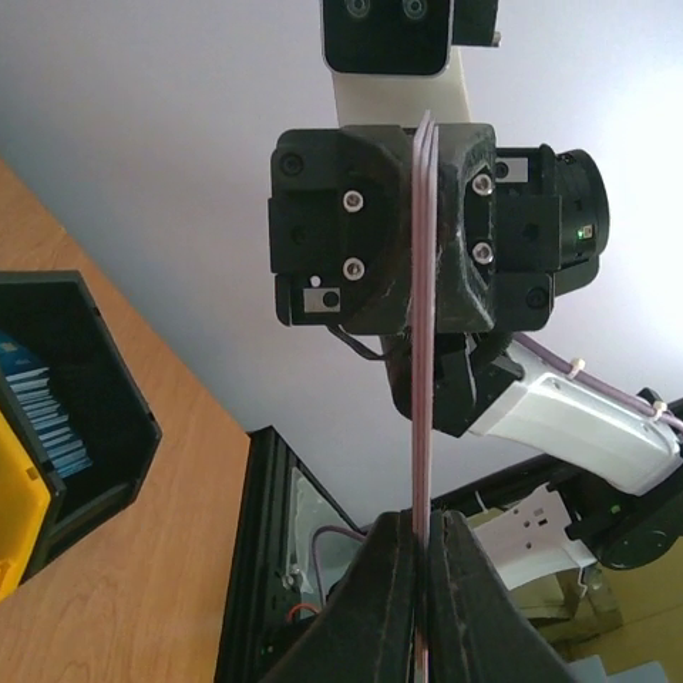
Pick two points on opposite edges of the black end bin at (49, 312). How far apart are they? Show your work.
Real size: about 17.9 cm
Edges: (32, 272), (96, 525)
Apparent size = sqrt((96 - 32)^2 + (525 - 272)^2) = 261 px
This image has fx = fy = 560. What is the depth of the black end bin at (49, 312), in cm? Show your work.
Depth = focal length * real size / apparent size = 560 * 17.9 / 261 = 38.4 cm
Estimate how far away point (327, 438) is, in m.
0.825
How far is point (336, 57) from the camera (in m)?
0.189
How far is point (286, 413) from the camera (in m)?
0.786
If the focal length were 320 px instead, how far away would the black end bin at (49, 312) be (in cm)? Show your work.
Depth = focal length * real size / apparent size = 320 * 17.9 / 261 = 21.9 cm
